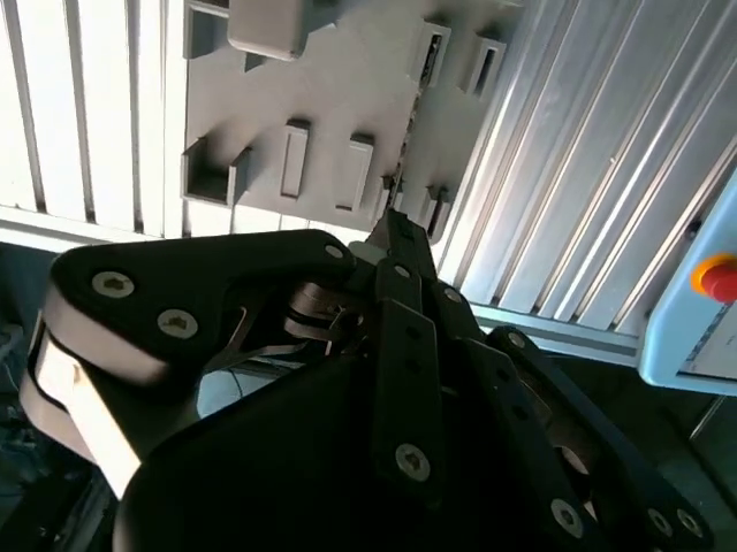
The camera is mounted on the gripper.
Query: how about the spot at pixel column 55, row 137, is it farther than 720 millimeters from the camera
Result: no
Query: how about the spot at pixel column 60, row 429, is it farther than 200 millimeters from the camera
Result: no
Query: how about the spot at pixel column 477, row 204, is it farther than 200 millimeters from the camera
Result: yes
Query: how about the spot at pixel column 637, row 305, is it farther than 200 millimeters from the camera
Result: yes
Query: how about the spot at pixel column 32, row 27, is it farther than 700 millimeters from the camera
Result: no
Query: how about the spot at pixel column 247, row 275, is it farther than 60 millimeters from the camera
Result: yes
